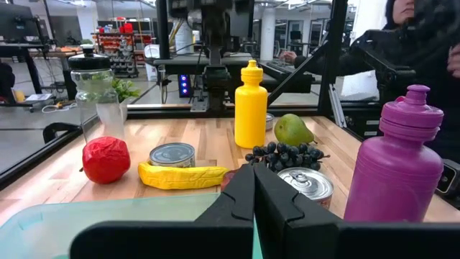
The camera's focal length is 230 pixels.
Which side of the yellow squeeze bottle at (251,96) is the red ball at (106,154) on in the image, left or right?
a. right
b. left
b.
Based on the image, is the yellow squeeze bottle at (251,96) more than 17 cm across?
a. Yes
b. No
b.
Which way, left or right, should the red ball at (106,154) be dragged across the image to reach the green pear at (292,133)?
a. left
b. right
b.
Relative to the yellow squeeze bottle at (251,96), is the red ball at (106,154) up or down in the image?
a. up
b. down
b.
